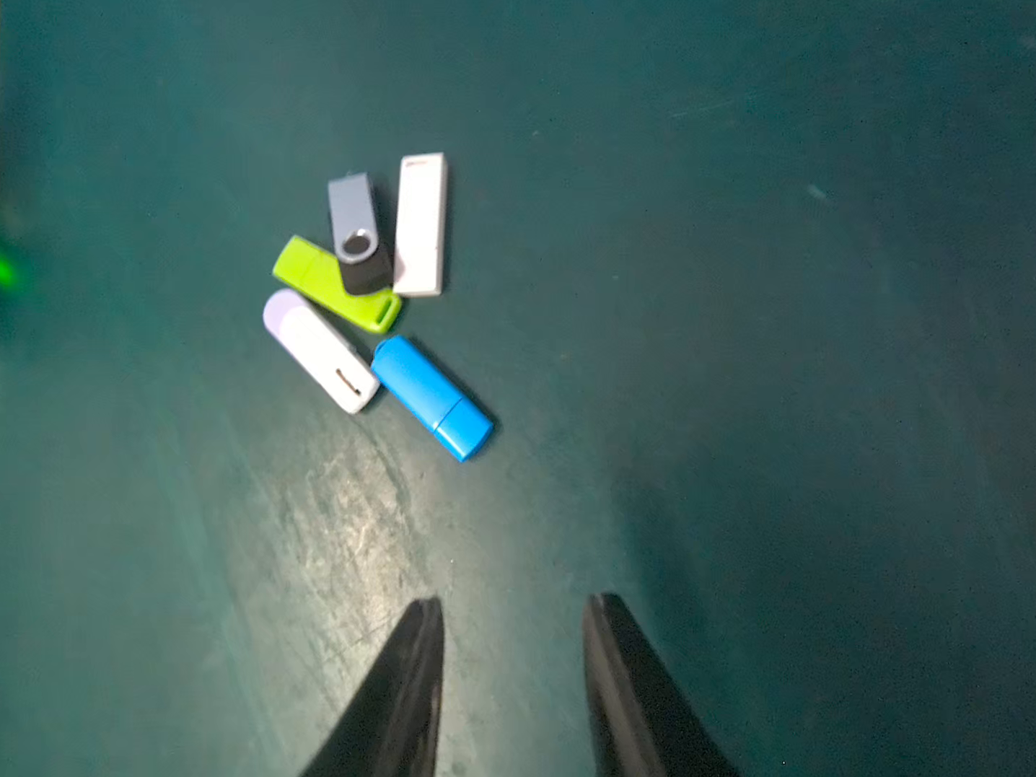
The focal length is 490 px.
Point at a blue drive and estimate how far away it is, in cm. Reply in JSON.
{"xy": [404, 369], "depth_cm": 17.9}
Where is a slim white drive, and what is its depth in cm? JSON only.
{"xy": [298, 327], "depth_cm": 19.2}
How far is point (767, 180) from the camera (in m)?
0.18
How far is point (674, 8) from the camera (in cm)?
20.7
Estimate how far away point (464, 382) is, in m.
0.19
